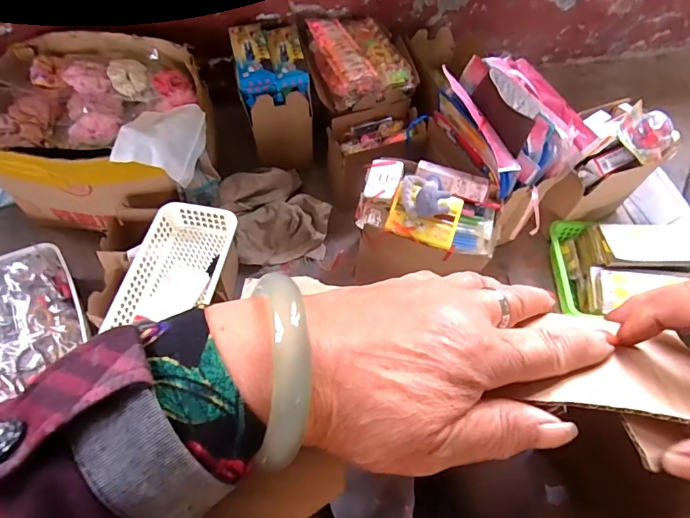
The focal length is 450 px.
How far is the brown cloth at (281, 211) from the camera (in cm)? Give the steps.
Opposite edges: (219, 205), (331, 206)
True size ~ 24.2 cm
Apparent size = sqrt((331 - 219)**2 + (206 - 205)**2) = 112 px
Distance = focal length * true size / apparent size = 450 * 24.2 / 112 = 97.2 cm
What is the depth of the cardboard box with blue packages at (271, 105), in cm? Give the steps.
Opposite edges: (260, 24), (287, 169)
True size ~ 33.4 cm
Apparent size = sqrt((287 - 260)**2 + (169 - 24)**2) = 147 px
Distance = focal length * true size / apparent size = 450 * 33.4 / 147 = 102.2 cm
